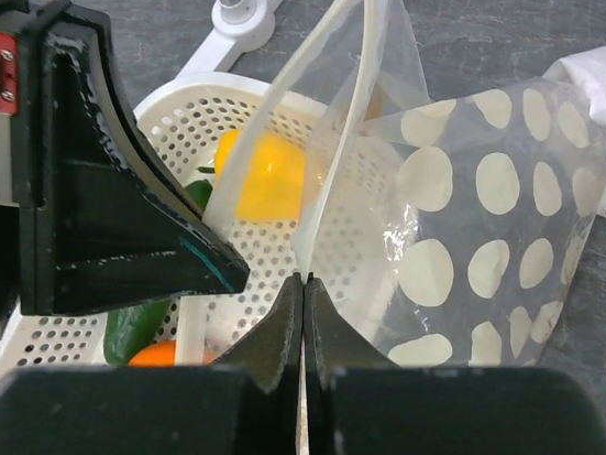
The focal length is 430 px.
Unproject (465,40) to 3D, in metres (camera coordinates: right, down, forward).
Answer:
(0.148, -0.170, 0.385)

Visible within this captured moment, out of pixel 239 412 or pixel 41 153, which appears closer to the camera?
pixel 239 412

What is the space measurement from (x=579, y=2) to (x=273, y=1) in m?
0.28

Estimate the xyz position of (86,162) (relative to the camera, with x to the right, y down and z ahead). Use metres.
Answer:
(-0.070, -0.021, 0.140)

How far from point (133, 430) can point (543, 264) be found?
0.984 ft

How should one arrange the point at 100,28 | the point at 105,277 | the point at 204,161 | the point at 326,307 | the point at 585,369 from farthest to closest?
the point at 204,161 > the point at 585,369 > the point at 105,277 > the point at 100,28 > the point at 326,307

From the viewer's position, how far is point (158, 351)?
32.3 centimetres

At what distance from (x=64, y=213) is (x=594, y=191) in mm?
320

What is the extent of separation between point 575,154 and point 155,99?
303 mm

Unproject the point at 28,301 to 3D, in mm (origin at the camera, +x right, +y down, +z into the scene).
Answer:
(-96, 26, 151)

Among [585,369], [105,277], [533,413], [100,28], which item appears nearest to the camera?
[533,413]

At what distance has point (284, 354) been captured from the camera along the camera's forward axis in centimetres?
8.3

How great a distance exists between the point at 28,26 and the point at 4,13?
0.01 meters

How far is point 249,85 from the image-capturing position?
1.053ft

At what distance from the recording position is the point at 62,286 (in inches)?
6.16

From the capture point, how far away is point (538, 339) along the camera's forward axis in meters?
0.30

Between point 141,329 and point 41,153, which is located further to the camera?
point 141,329

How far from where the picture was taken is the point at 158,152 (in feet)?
1.20

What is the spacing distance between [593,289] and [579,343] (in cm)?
4.3

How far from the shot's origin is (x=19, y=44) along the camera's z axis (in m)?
0.11

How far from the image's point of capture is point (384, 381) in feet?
0.11

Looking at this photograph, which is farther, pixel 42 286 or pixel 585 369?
pixel 585 369

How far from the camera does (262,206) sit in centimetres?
33.0
